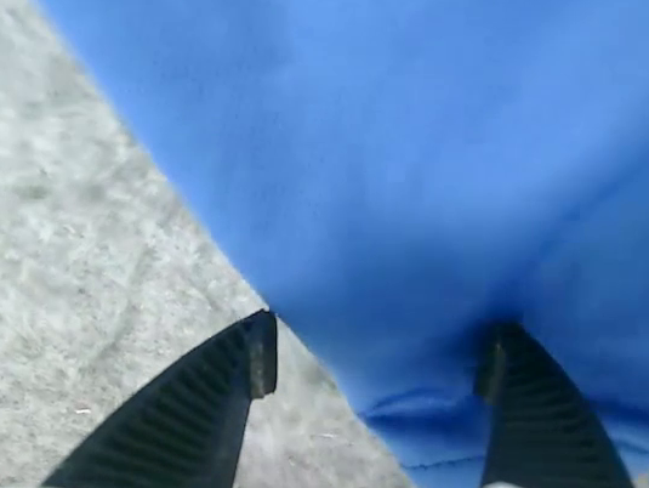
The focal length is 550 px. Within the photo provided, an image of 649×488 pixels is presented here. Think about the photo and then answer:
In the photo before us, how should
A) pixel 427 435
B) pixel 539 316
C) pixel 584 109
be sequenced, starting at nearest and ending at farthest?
pixel 584 109 → pixel 539 316 → pixel 427 435

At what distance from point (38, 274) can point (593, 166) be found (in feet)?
0.428

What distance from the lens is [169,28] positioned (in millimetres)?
99

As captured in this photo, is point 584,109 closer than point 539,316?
Yes

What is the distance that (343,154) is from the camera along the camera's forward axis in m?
0.106

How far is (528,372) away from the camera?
10.3 centimetres

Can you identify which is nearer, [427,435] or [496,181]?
[496,181]

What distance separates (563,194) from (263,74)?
0.059m

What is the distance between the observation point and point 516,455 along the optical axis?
0.085m

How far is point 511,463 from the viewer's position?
83 mm

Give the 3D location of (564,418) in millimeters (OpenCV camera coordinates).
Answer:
(40, 29, 91)

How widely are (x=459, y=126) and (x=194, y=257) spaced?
0.067m

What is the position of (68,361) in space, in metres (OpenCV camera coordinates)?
(-0.074, 0.034, 0.158)

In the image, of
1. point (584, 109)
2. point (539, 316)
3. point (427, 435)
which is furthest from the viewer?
point (427, 435)

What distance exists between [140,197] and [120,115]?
1.9cm

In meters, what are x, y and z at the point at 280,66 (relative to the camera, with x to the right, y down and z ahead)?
(-0.008, -0.032, 0.100)

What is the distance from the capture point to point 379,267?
115 mm

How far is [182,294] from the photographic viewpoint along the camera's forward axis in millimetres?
136

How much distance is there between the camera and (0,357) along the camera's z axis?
0.163 metres

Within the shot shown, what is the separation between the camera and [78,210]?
0.415 ft

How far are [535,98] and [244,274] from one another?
72mm

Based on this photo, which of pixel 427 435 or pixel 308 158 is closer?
pixel 308 158

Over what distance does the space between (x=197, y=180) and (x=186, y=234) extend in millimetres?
15
